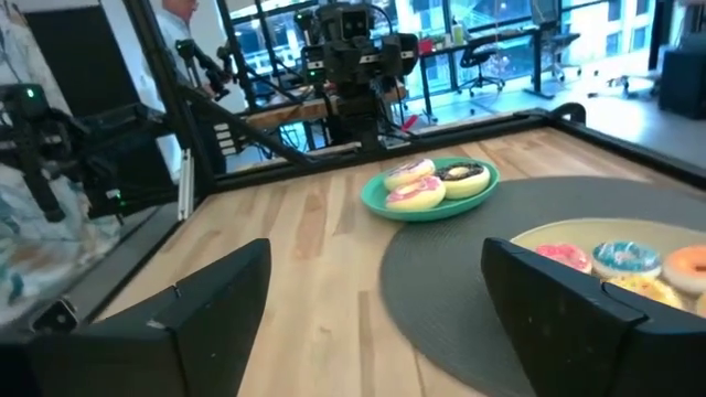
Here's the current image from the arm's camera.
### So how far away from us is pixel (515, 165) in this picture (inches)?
The distance from the camera to pixel (515, 165) is 22.9 in.

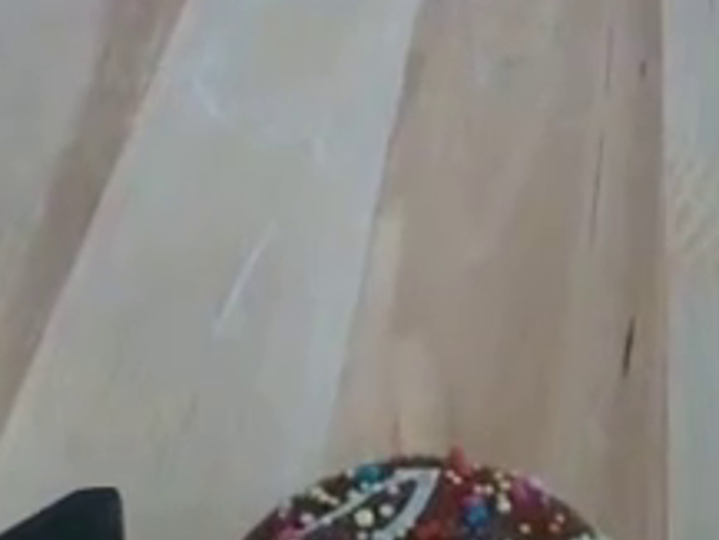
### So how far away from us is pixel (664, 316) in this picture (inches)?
The distance from the camera to pixel (664, 316) is 5.9 in.

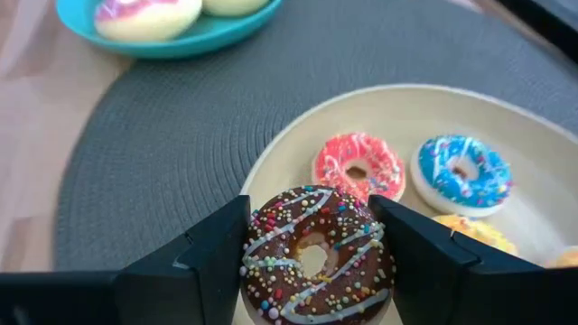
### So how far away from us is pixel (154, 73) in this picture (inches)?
The distance from the camera to pixel (154, 73) is 9.0 in.

